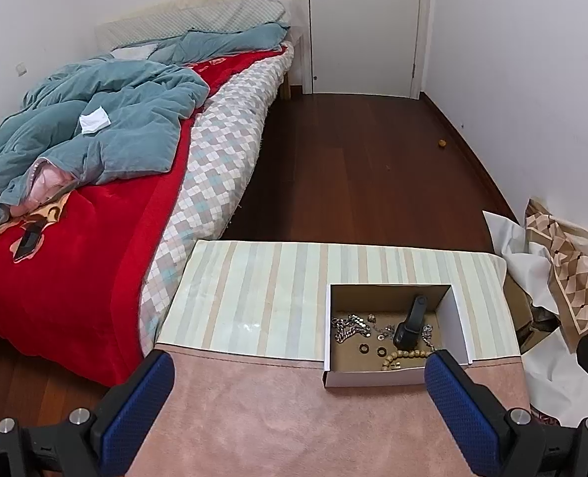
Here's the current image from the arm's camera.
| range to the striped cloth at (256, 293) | 47.1 cm |
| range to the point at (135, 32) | 168.6 cm |
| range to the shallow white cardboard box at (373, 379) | 32.6 cm |
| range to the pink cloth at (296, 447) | 30.9 cm |
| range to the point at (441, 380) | 9.1 cm |
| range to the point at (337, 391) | 35.8 cm |
